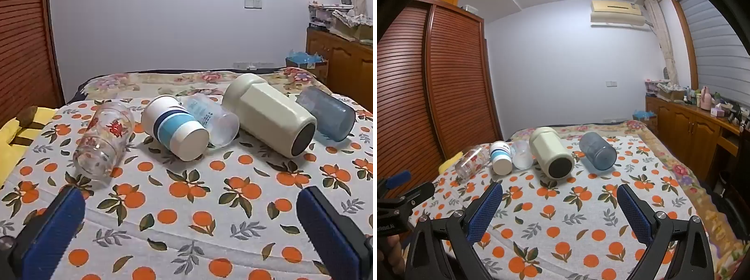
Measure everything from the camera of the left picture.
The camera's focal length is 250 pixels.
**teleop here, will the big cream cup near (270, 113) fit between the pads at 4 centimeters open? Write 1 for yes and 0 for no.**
0

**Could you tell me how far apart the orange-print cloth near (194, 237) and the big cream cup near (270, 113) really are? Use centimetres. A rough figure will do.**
19

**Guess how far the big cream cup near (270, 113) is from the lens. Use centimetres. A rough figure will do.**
33

